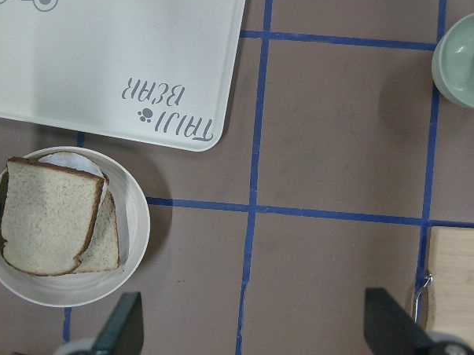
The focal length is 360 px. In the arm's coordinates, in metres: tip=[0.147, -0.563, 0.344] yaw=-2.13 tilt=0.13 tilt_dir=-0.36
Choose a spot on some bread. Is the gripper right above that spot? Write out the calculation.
Bread: pixel (48, 221)
Where the gripper would land: (241, 217)
Gap right in the picture ≈ -0.238 m
Gap up in the picture ≈ 0.007 m
Picture right, in the arm's axes = (cos(yaw), sin(yaw)) = (cos(-2.13), sin(-2.13)) = (-0.531, -0.848)
Picture up, in the arm's axes = (-sin(yaw), cos(yaw)) = (0.848, -0.531)
Move = gap right * picture right + gap up * picture up = -0.238 * (-0.531, -0.848) + 0.007 * (0.848, -0.531) = (0.132, 0.198) m
New position = tip + move = (0.147, -0.563) + (0.132, 0.198) = (0.279, -0.365) m
Length of the move = sqrt(0.132^2 + 0.198^2) = 0.238 m
Lined up (within 0.02 m)? 0.238 >= 0.02, so no
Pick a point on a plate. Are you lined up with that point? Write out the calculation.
Plate: pixel (73, 290)
Where the gripper would land: (241, 217)
Gap right in the picture ≈ -0.229 m
Gap up in the picture ≈ -0.092 m
Picture right, in the arm's axes = (cos(yaw), sin(yaw)) = (cos(-2.13), sin(-2.13)) = (-0.531, -0.848)
Picture up, in the arm's axes = (-sin(yaw), cos(yaw)) = (0.848, -0.531)
Move = gap right * picture right + gap up * picture up = -0.229 * (-0.531, -0.848) + (-0.092) * (0.848, -0.531) = (0.044, 0.243) m
New position = tip + move = (0.147, -0.563) + (0.044, 0.243) = (0.191, -0.320) m
Length of the move = sqrt(0.044^2 + 0.243^2) = 0.247 m
Lined up (within 0.02 m)? 0.247 >= 0.02, so no
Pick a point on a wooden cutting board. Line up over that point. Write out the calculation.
Wooden cutting board: pixel (452, 244)
Where the gripper would land: (241, 217)
Gap right in the picture ≈ 0.281 m
Gap up in the picture ≈ -0.040 m
Picture right, in the arm's axes = (cos(yaw), sin(yaw)) = (cos(-2.13), sin(-2.13)) = (-0.531, -0.848)
Picture up, in the arm's axes = (-sin(yaw), cos(yaw)) = (0.848, -0.531)
Move = gap right * picture right + gap up * picture up = 0.281 * (-0.531, -0.848) + (-0.040) * (0.848, -0.531) = (-0.183, -0.217) m
New position = tip + move = (0.147, -0.563) + (-0.183, -0.217) = (-0.036, -0.780) m
Length of the move = sqrt((-0.183)^2 + (-0.217)^2) = 0.284 m
Lined up before moving (within 0.02 m)? 0.284 >= 0.02, so no
